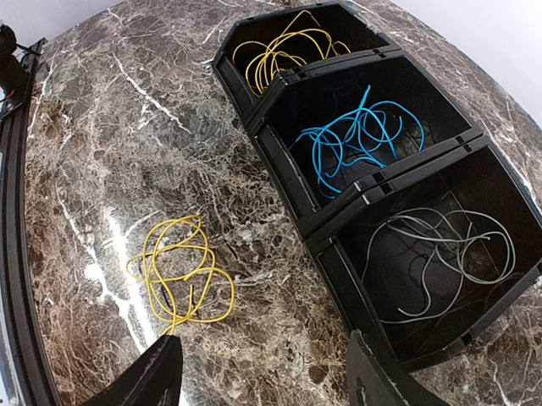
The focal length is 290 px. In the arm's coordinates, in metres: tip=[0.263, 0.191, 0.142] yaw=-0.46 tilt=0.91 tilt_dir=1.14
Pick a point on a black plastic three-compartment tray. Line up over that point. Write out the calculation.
Black plastic three-compartment tray: at (334, 258)
Going straight down, the gripper lands at: (271, 343)
Offset right in the picture ≈ 0.046 m
Offset up in the picture ≈ 0.058 m
Picture right, in the arm's axes = (cos(yaw), sin(yaw)) = (cos(-0.46), sin(-0.46)) = (0.896, -0.444)
Picture up, in the arm's axes = (-sin(yaw), cos(yaw)) = (0.444, 0.896)
Move = offset right · picture right + offset up · picture up = 0.046 · (0.896, -0.444) + 0.058 · (0.444, 0.896) = (0.067, 0.032) m
New position = tip + move = (0.263, 0.191) + (0.067, 0.032) = (0.330, 0.223) m
Distance to move = √(0.067² + 0.032²) = 0.074 m
Lined up before the move (within 0.02 m)? 0.074 ≥ 0.02, so no
